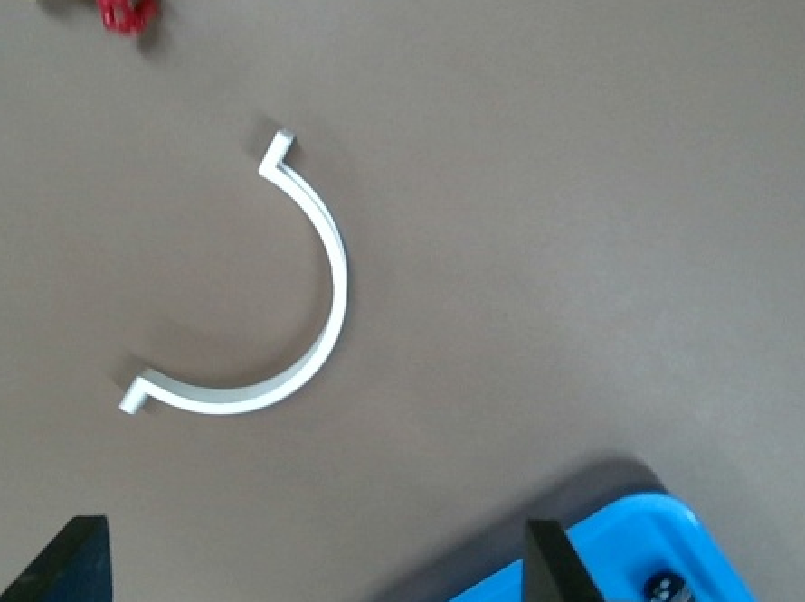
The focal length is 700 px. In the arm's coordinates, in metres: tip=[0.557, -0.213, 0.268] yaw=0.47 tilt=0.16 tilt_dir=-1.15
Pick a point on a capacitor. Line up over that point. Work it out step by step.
Capacitor: at (664, 592)
Going straight down, the gripper lands at: (345, 291)
Error right in the picture ~ 0.209 m
Error up in the picture ~ -0.213 m
Picture right, in the arm's axes = (cos(yaw), sin(yaw)) = (cos(0.47), sin(0.47)) = (0.892, 0.453)
Picture up, in the arm's axes = (-sin(yaw), cos(yaw)) = (-0.453, 0.892)
Move = error right * picture right + error up * picture up = 0.209 * (0.892, 0.453) + (-0.213) * (-0.453, 0.892) = (0.283, -0.095) m
New position = tip + move = (0.557, -0.213) + (0.283, -0.095) = (0.840, -0.308) m
Distance to move = sqrt(0.283**2 + (-0.095)**2) = 0.299 m
Lined up before the move (within 0.02 m)? 0.299 >= 0.02, so no
